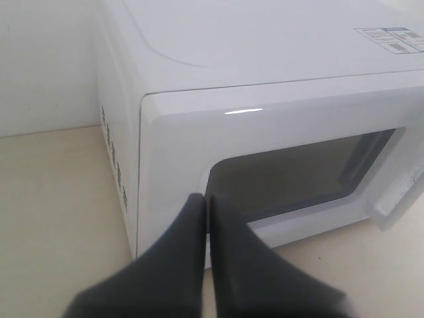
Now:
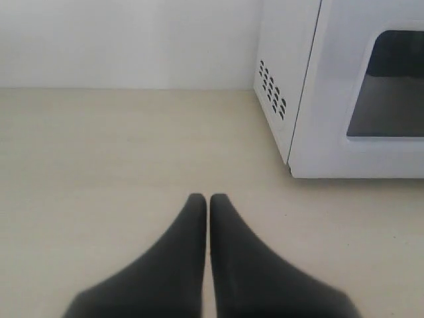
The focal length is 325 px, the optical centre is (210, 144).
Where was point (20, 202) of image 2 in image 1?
out of view
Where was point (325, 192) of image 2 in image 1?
hidden
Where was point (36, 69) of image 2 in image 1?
out of view
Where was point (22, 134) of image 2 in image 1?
out of view
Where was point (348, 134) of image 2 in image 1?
hidden
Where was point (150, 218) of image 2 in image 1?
out of view
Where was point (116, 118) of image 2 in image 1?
out of view
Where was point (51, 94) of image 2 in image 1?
out of view
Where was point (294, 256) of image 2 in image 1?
out of view
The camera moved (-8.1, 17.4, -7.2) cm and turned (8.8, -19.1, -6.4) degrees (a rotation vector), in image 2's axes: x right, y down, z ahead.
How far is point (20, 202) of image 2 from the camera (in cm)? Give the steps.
In image 1: out of view, so can't triangulate
Estimated depth ~ 39.5 cm
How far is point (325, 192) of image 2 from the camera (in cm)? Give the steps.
In image 1: hidden, so can't triangulate
Estimated depth ~ 43.0 cm
